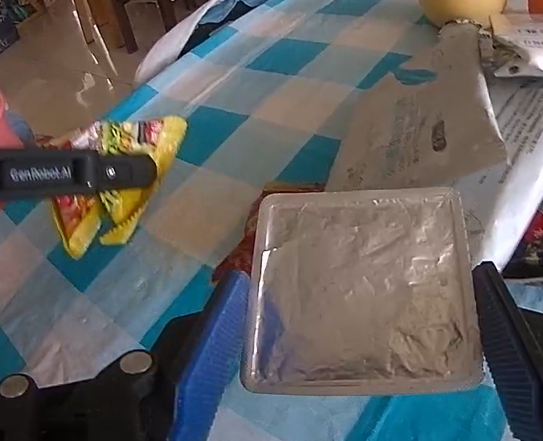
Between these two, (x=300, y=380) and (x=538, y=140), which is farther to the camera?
(x=538, y=140)

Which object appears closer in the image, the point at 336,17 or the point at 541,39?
the point at 541,39

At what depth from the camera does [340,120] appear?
290mm

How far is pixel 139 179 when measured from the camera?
0.710 feet

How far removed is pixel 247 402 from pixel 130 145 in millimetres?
137

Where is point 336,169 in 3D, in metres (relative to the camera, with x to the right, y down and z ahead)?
(0.032, -0.026, 0.222)

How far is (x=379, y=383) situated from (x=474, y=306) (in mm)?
32

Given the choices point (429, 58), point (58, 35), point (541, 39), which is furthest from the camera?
point (58, 35)

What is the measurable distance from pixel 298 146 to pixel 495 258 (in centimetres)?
16.2

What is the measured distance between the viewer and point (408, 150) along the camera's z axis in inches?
7.14

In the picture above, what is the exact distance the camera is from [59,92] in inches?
66.39

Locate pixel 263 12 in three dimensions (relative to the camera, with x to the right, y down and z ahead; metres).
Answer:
(-0.015, -0.221, 0.445)

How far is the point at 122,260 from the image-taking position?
0.843ft

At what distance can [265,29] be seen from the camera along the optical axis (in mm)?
420

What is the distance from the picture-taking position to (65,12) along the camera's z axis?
105.29 inches

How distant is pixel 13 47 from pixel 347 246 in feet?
10.595

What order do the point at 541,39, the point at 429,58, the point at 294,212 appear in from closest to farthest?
the point at 294,212
the point at 541,39
the point at 429,58

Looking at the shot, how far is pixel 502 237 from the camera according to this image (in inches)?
5.80

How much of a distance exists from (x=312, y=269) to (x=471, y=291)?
0.044 metres

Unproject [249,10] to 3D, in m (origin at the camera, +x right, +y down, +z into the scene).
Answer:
(-0.033, -0.245, 0.489)

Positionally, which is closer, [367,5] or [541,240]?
[541,240]

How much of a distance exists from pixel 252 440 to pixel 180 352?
0.358ft

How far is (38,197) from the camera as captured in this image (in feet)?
0.491
